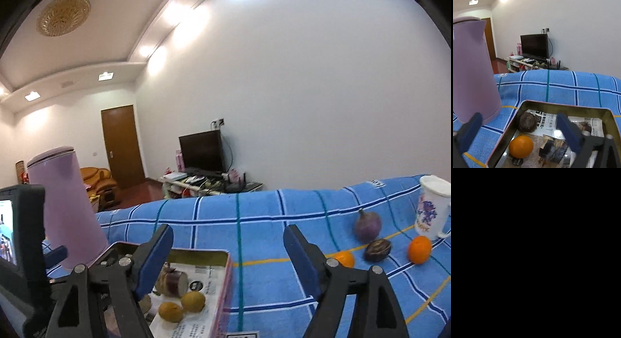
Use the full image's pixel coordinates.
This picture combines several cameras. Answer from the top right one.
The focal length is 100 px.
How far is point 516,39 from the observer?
2.393 meters

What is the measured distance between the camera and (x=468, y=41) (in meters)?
0.117

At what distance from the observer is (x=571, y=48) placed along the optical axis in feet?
4.453

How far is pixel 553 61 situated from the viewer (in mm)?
1546

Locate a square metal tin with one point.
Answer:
[616,130]

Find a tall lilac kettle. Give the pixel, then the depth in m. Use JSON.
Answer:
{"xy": [465, 72], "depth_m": 0.131}

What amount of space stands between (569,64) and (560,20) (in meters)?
0.729

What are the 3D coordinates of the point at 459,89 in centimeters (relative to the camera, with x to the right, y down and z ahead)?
(-13.8, 0.9, 13.2)

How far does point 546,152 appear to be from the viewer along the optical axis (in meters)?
0.109

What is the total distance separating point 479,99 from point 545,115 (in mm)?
145

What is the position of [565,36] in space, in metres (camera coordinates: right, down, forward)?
(0.485, -0.741, 1.353)

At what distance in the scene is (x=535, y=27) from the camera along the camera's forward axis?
1.750 metres

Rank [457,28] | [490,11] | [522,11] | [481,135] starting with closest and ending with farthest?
[457,28]
[481,135]
[522,11]
[490,11]

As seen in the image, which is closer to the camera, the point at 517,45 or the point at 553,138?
the point at 553,138

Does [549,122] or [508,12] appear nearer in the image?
[549,122]

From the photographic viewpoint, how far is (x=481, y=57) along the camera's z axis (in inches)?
6.00

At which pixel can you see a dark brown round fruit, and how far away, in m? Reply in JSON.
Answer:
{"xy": [527, 123], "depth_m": 0.166}

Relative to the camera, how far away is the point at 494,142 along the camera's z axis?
0.474ft

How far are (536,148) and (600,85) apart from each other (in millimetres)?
247

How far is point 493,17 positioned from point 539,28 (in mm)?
2820
